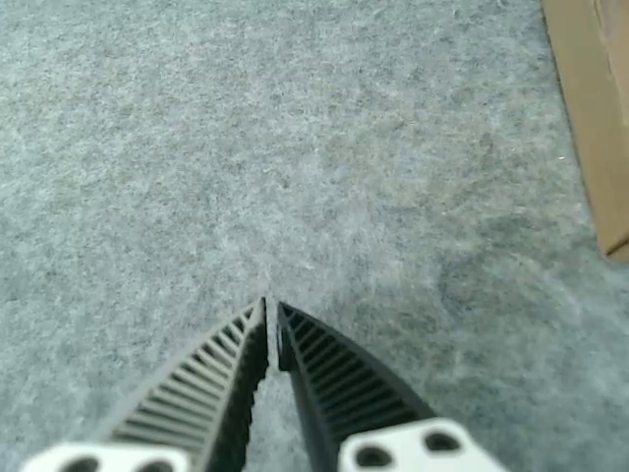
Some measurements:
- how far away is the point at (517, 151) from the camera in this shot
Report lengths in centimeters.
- Maybe 19.6 cm.
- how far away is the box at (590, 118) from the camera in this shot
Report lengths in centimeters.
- Maybe 18.2 cm.
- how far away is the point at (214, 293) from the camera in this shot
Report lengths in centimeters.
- Maybe 18.3 cm.
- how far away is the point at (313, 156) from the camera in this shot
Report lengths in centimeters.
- Maybe 20.6 cm.
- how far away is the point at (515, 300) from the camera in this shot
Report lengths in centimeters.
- Maybe 16.8 cm.
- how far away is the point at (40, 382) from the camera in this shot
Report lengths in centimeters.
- Maybe 17.5 cm.
